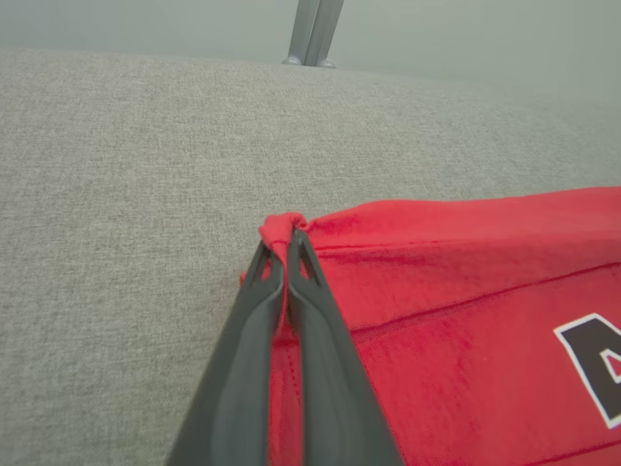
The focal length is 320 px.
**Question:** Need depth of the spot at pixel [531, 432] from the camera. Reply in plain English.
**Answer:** From the viewpoint of this photo, the spot at pixel [531, 432] is 12.8 cm away.

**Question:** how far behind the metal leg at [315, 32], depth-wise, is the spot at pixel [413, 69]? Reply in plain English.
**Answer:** The front-to-back separation from the metal leg at [315, 32] back to the spot at pixel [413, 69] is 10.8 cm.

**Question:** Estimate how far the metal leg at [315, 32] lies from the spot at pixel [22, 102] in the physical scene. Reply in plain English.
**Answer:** The distance from the spot at pixel [22, 102] to the metal leg at [315, 32] is 49.3 cm.

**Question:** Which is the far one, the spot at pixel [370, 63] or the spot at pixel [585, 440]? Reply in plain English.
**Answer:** Depth comparison of the spot at pixel [370, 63] and the spot at pixel [585, 440]: the farther is the spot at pixel [370, 63].

